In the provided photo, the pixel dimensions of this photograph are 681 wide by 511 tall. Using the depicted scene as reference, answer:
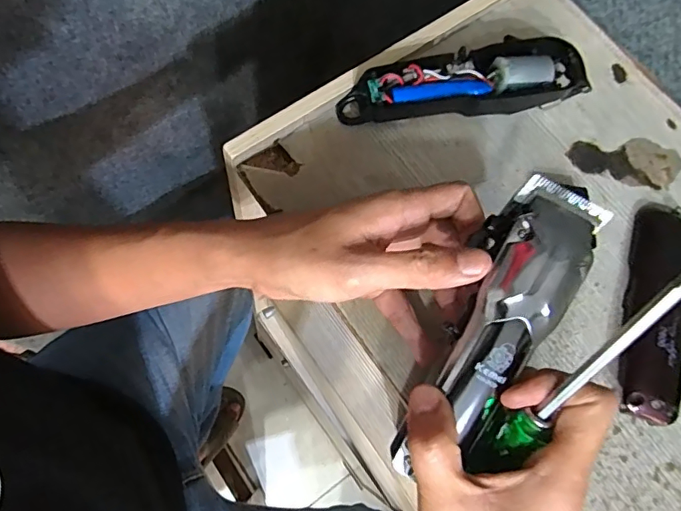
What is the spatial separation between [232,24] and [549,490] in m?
0.60

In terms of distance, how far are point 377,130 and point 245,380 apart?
924mm

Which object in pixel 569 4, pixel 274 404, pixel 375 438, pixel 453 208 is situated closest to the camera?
pixel 453 208

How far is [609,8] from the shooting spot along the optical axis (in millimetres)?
452

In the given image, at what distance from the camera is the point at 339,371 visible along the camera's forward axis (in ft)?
1.96

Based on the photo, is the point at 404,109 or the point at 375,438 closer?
the point at 404,109

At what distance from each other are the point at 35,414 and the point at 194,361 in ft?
1.10

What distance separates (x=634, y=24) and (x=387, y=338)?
1.090ft

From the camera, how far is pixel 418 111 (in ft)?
1.22

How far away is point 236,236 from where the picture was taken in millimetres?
297

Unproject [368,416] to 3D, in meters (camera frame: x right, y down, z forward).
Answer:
(0.029, 0.180, 0.582)

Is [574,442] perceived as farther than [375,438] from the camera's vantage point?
No

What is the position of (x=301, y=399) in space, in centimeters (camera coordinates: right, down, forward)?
(-9.3, 33.3, 118.4)

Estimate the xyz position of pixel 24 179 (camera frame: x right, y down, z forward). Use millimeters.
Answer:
(-386, -93, 584)

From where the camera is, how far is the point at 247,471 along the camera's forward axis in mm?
1119

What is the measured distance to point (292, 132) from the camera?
377mm

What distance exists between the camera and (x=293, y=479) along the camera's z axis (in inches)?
45.24

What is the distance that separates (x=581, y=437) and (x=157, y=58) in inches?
22.04

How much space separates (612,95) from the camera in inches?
16.36

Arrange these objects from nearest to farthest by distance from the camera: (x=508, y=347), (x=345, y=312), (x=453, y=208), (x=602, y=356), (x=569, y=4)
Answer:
(x=602, y=356)
(x=508, y=347)
(x=453, y=208)
(x=345, y=312)
(x=569, y=4)

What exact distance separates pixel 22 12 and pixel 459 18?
1.235ft

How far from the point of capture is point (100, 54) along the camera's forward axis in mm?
519

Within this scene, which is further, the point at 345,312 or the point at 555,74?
the point at 555,74
